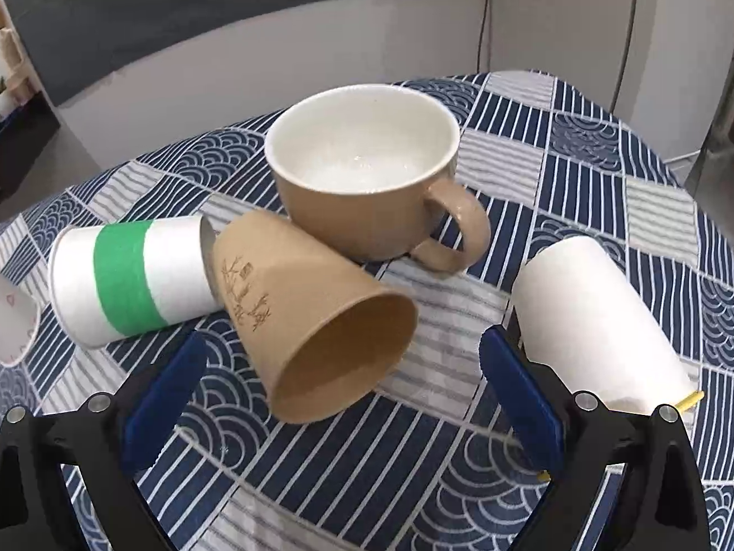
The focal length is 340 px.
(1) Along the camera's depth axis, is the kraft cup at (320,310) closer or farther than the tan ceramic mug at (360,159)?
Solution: Closer.
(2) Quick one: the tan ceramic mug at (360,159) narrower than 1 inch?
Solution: No.
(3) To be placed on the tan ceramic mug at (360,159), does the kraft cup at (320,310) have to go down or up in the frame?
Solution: Up.
